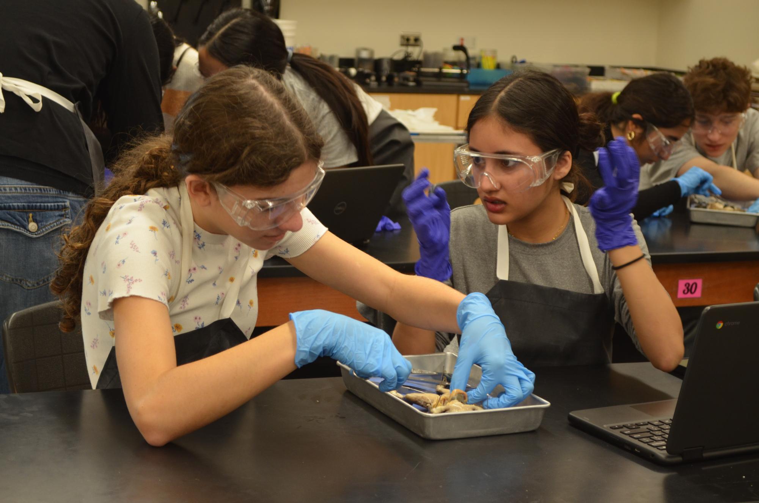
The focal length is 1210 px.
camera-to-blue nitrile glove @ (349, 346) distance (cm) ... 176
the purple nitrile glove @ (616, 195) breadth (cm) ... 8
